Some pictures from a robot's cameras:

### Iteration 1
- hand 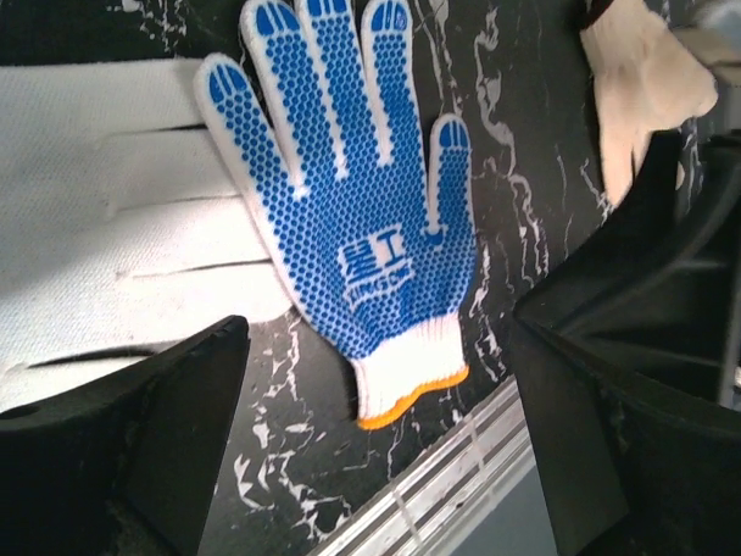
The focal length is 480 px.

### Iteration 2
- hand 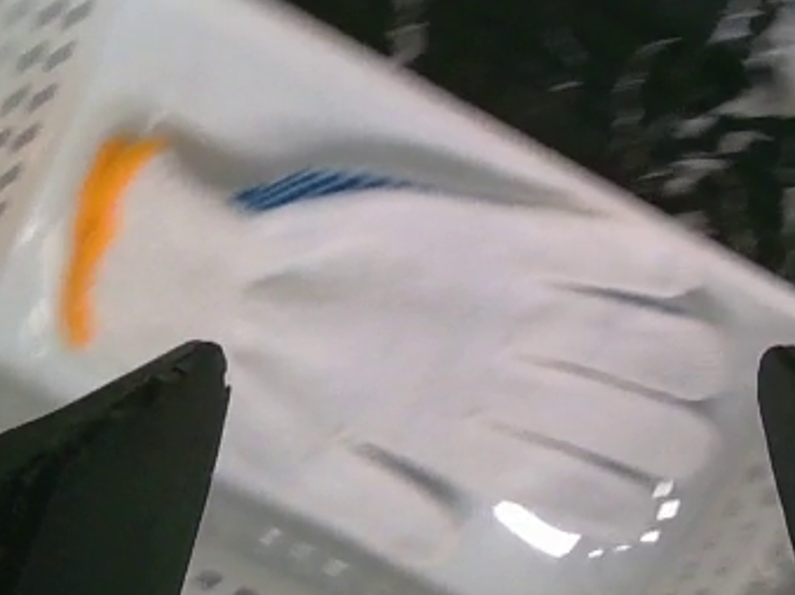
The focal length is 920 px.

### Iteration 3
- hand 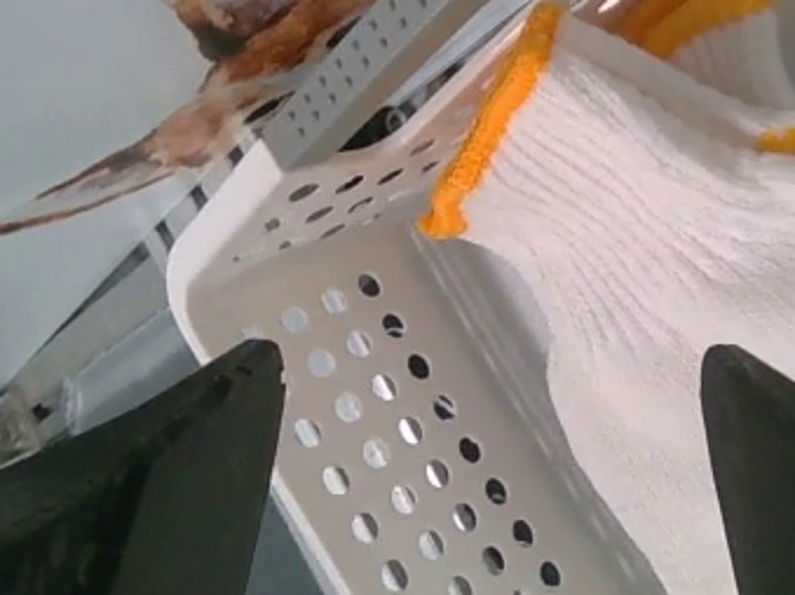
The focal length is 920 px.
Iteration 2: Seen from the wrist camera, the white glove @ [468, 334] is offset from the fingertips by 10 mm left.
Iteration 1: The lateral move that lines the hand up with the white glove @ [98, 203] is 105 mm left.
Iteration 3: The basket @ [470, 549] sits 134 mm from the gripper's fingertips.
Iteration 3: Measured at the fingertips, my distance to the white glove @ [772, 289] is 82 mm.
